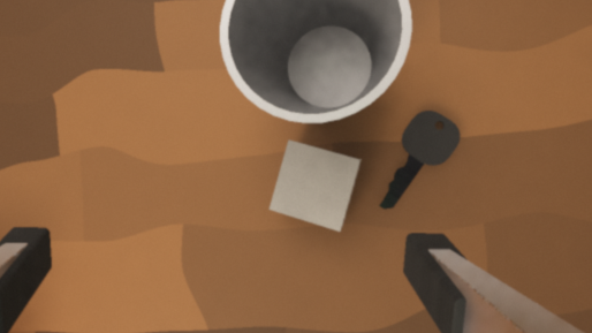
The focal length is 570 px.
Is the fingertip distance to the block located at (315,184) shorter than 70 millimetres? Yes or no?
no
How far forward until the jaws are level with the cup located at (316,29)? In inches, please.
5.5 inches along the approach axis.
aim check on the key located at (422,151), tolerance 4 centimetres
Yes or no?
no
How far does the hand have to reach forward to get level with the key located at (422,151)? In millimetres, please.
113 millimetres more.
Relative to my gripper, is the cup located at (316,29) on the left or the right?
right
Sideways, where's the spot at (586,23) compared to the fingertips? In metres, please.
Maybe 0.158 metres to the right.
